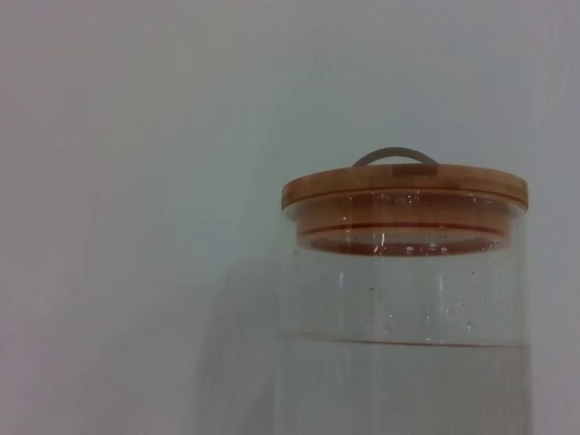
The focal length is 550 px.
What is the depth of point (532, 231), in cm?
48.4
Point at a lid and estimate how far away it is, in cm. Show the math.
Location: (428, 207)
Edges: (282, 199), (527, 205)
Size in the image = √((527 - 282)² + (205 - 199)²) = 245 px
True size ≈ 13.5 cm
Depth = focal length · true size / size in the image = 550 · 13.5 / 245 = 30.3 cm
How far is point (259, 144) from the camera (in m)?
0.450
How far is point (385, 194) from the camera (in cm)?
28.0
